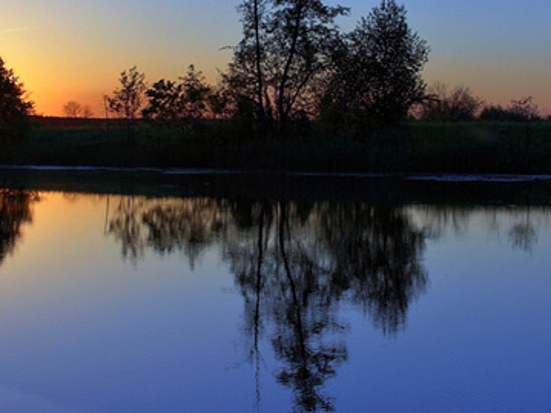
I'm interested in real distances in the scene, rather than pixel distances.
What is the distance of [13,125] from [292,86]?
18.1 metres

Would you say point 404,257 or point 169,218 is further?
point 169,218

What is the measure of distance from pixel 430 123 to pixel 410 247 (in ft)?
138

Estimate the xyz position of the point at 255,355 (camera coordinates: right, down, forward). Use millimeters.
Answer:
(-199, 1353, 9003)

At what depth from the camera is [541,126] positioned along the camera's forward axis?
168 feet

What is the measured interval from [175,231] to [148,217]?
10.2 feet

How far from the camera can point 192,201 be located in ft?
88.2

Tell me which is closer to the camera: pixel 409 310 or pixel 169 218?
pixel 409 310

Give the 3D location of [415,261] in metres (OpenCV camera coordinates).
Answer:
(2.14, 0.82, 15.26)

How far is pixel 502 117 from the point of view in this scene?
6763 centimetres

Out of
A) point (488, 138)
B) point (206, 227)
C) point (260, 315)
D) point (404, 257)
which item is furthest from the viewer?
point (488, 138)

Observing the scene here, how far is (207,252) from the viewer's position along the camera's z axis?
16.1 m

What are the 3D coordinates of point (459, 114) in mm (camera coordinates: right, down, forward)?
(13271, -6790, 70497)

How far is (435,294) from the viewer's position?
496 inches

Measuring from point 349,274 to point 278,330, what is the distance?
3.97m

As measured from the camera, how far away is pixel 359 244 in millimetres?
17071

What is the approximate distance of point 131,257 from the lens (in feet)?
51.3

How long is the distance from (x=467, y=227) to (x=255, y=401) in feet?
44.2

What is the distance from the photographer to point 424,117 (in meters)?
71.8

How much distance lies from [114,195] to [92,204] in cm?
344

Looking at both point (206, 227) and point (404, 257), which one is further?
point (206, 227)

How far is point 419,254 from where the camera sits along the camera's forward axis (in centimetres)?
1614

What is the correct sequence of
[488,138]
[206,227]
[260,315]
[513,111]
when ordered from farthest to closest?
[513,111], [488,138], [206,227], [260,315]
